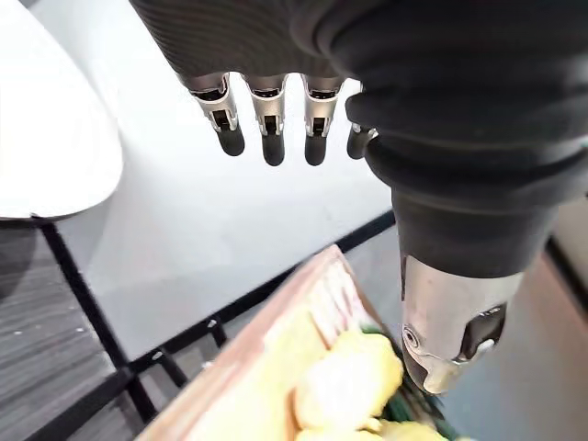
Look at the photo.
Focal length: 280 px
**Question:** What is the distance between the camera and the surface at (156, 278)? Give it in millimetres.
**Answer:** Around 656mm.

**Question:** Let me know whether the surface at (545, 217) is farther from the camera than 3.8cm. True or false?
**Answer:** True.

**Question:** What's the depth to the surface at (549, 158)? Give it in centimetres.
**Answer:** Around 4.8cm.

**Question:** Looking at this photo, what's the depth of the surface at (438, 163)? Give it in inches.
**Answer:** About 2.1in from the camera.

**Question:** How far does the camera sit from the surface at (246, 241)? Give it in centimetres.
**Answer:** It's about 63.6cm away.

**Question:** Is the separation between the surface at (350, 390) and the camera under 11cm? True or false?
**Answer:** False.

